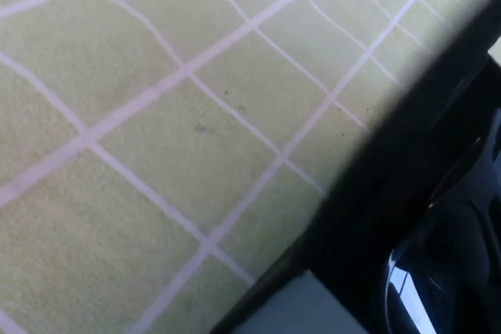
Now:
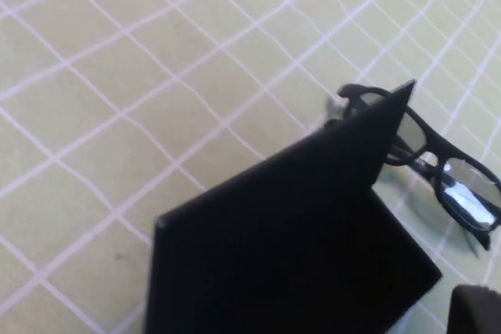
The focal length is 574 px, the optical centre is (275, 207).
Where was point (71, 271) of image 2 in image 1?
[135, 136]
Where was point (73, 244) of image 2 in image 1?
[132, 99]
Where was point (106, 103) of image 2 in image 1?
out of view
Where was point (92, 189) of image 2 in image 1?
[148, 30]
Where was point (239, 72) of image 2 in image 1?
out of view
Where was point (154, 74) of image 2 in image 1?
out of view
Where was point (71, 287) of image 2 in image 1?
[139, 160]
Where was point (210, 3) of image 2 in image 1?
out of view
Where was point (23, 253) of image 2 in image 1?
[57, 97]
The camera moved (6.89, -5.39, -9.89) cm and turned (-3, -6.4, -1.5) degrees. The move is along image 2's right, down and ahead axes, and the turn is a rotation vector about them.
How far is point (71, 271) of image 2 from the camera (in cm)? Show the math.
In image 1: (135, 136)
Lens distortion: small
Without the rotation = (135, 136) rotated by (3, 6.4, 1.5) degrees = (203, 104)
Disparity in y = 104 - 271 = -167 px
Pixels from centre = 104 - 207 = -103 px
Depth = (focal length × move down - pixels from centre × move ahead) / disparity = (574 × (-5.39) - (-103) × (-9.89)) / (-167) = (-3093.86 - 1018.67) / (-167) = -4112.53 / (-167) = 24.6 cm
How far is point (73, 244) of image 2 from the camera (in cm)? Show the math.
In image 1: (132, 99)
Lens distortion: small
Without the rotation = (132, 99) rotated by (3, 6.4, 1.5) degrees = (201, 67)
Disparity in y = 67 - 244 = -177 px
Pixels from centre = 67 - 207 = -140 px
Depth = (focal length × move down - pixels from centre × move ahead) / disparity = (574 × (-5.39) - (-140) × (-9.89)) / (-177) = (-3093.86 - 1384.6) / (-177) = -4478.46 / (-177) = 25.3 cm
